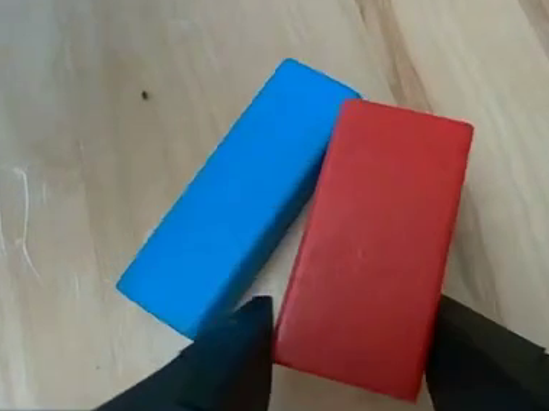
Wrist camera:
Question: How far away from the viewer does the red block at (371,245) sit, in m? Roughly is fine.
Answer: 0.09 metres

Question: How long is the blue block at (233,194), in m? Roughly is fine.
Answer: 0.07 metres

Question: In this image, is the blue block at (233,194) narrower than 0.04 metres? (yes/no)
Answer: yes

